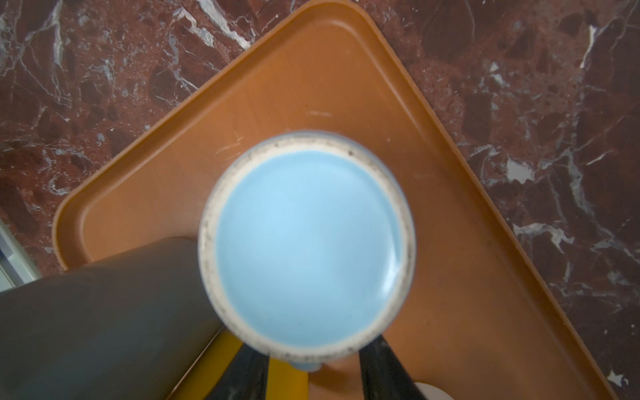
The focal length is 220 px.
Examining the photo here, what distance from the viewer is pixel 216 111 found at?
16.4cm

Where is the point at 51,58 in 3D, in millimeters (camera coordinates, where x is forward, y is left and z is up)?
(172, 199, 103)

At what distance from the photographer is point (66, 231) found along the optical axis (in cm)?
16.7

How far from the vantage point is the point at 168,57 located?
16.8 centimetres

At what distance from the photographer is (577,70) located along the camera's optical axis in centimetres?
15.6

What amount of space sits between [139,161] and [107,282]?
9.7 cm

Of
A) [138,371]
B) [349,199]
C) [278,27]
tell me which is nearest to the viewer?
[349,199]

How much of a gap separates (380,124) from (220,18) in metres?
0.138

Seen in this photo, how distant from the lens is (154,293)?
4.35 inches

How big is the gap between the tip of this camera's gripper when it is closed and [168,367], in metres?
0.069

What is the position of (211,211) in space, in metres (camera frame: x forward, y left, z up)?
(0.063, 0.028, -0.002)

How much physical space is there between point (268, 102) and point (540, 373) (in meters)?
0.267

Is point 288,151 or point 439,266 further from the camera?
point 439,266

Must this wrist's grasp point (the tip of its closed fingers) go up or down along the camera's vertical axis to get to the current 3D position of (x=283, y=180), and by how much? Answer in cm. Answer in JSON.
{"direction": "up", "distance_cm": 5.6}

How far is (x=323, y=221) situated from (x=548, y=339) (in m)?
0.211

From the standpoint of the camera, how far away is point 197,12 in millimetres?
166

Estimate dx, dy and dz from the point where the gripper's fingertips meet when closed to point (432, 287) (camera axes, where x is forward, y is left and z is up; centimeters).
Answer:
(6.8, -8.8, -0.7)

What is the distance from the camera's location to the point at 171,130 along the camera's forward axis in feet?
0.536

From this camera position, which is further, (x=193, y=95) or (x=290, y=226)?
(x=193, y=95)

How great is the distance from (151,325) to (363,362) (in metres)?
0.092

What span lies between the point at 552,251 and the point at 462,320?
0.079 m

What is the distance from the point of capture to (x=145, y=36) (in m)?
0.168

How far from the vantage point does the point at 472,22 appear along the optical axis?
6.21 inches

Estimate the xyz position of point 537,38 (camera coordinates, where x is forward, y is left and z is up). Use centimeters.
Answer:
(15.6, -15.6, 10.6)

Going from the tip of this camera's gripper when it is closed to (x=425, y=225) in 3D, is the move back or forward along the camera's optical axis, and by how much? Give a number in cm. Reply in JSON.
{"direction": "forward", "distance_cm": 6.7}

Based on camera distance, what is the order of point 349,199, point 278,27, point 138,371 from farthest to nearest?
point 278,27
point 138,371
point 349,199

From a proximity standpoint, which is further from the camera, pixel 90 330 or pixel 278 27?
pixel 278 27
